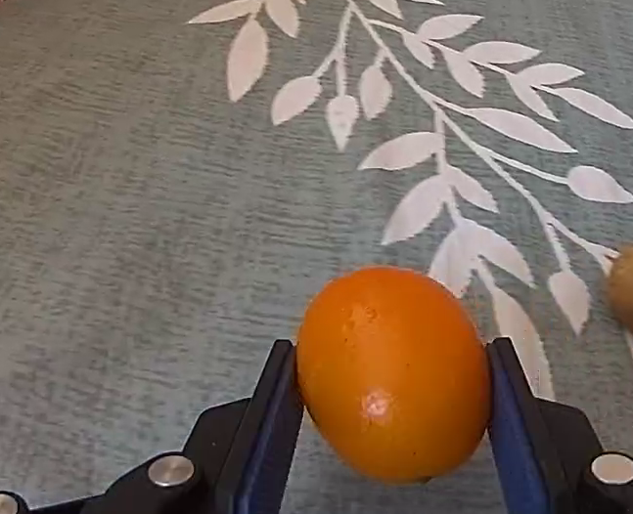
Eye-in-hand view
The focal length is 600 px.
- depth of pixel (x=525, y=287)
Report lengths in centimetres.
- about 18.2 cm
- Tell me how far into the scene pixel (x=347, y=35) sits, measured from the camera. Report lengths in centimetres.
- about 26.6 cm
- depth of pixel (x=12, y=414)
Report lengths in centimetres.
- about 14.1 cm
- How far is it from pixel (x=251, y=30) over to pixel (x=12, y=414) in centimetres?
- about 19.3 cm
